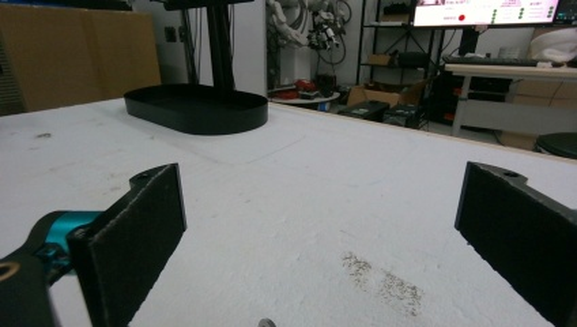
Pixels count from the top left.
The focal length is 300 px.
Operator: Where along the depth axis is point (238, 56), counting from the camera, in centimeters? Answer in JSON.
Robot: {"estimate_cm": 252.2}
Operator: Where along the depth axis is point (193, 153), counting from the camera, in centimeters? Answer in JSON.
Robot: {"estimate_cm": 35.2}
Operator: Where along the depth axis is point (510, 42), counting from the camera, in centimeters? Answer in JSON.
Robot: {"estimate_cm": 240.0}
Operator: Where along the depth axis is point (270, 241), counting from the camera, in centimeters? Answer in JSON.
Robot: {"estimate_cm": 20.4}
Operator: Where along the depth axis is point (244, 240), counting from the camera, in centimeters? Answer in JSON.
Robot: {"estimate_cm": 20.6}
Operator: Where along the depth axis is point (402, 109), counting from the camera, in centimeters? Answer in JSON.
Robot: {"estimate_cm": 184.0}
